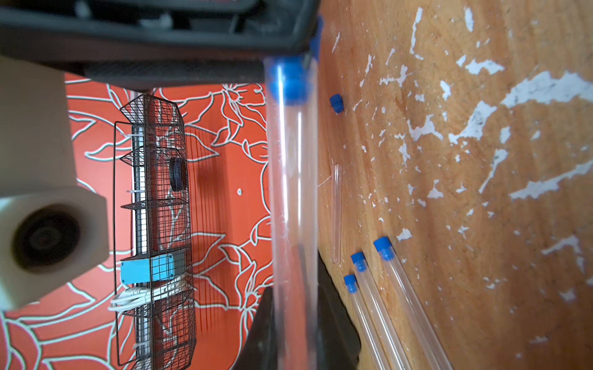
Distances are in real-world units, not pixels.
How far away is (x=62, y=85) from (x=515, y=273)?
23.1 cm

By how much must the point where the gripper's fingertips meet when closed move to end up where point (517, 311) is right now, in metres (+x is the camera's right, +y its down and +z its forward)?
(0.129, 0.023, 0.028)

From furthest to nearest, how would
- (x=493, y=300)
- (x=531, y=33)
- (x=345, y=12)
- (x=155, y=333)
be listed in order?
(x=155, y=333)
(x=345, y=12)
(x=493, y=300)
(x=531, y=33)

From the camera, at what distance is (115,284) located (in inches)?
20.50

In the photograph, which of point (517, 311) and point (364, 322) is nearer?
point (517, 311)

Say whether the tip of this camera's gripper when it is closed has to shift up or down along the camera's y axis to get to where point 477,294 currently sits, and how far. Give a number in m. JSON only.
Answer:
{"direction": "down", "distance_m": 0.024}

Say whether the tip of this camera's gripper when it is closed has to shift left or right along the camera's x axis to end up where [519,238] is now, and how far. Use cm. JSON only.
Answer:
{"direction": "right", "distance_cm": 12.7}

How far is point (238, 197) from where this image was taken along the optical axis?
660 millimetres

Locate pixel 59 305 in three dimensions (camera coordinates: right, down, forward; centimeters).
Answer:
(-56.6, 27.9, 48.8)

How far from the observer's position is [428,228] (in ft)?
0.577

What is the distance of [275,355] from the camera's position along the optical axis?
2.36 inches

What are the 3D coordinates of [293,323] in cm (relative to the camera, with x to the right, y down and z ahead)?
(-0.2, 4.1, 6.2)

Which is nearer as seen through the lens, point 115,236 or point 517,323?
point 517,323

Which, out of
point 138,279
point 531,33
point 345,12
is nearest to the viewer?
point 531,33

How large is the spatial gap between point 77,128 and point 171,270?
456mm

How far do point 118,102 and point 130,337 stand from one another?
586 mm

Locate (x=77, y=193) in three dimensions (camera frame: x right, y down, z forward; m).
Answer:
(-0.082, 0.005, 0.077)

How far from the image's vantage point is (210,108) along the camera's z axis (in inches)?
26.66

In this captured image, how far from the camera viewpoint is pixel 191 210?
2.005 feet

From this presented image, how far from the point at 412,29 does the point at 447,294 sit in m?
0.206

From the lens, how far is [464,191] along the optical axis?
14.6 centimetres

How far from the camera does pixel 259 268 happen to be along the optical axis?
64.5 cm

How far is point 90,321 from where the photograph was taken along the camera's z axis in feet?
1.638

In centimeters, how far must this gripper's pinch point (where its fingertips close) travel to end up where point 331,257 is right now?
27.8

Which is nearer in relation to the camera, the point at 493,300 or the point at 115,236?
the point at 493,300

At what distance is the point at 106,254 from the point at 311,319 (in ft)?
0.285

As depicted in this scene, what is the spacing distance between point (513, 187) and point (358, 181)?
5.98 inches
